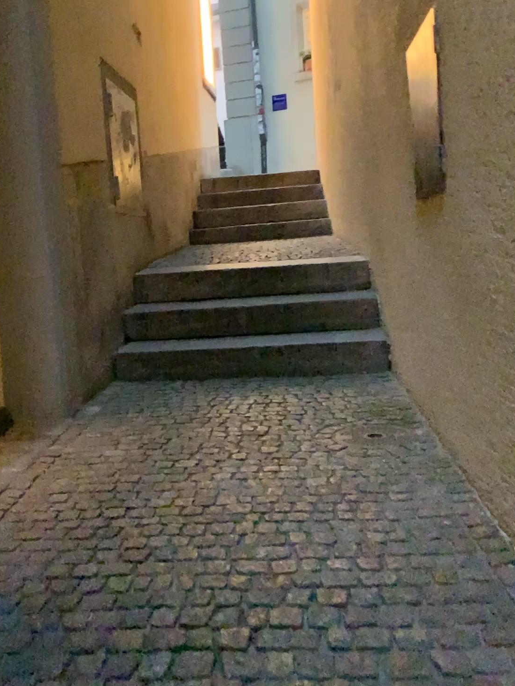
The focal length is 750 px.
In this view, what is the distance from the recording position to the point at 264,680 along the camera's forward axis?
1252 mm

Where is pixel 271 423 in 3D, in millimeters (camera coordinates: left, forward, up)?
(-50, 2816, -300)

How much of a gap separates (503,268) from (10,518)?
54.9 inches

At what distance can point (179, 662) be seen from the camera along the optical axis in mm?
1308

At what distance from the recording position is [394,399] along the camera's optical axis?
3123 millimetres

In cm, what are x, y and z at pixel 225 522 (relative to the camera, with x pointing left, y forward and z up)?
(8, 192, -45)

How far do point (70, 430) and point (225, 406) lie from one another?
64 centimetres

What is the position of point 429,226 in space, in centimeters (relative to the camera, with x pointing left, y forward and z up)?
(-59, 256, 40)

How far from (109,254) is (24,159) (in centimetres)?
93

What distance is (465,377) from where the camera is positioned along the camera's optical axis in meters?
2.11

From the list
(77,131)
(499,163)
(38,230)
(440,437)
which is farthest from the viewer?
(77,131)

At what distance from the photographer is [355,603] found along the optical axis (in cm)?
149

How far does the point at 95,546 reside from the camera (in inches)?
70.9

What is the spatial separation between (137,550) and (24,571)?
10.0 inches

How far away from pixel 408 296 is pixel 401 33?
3.45 feet

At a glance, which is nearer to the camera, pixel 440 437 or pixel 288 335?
pixel 440 437

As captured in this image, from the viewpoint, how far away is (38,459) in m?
2.51

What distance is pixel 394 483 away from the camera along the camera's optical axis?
213cm

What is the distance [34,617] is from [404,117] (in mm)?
2125

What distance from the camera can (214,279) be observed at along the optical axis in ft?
14.6

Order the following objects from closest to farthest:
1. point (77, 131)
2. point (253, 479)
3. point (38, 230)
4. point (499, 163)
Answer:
point (499, 163) → point (253, 479) → point (38, 230) → point (77, 131)

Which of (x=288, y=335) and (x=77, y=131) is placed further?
(x=288, y=335)

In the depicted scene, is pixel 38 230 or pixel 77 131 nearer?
pixel 38 230
